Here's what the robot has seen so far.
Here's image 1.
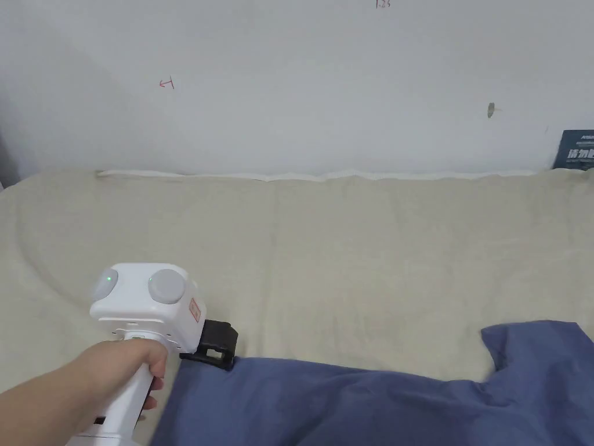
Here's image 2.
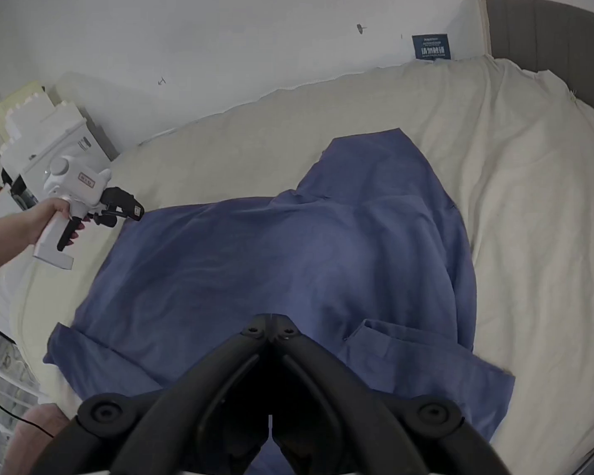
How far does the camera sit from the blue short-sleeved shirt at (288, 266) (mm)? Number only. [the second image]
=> 258
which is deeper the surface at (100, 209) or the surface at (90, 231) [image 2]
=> surface at (90, 231)
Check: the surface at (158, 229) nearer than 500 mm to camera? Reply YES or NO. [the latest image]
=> YES
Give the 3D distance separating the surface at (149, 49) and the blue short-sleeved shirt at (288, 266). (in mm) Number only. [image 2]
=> 1269
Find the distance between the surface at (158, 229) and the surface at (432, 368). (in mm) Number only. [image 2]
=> 445
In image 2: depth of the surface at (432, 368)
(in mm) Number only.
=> 152
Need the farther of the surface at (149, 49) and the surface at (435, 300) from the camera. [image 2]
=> surface at (149, 49)
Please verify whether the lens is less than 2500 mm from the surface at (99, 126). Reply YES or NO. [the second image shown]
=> YES
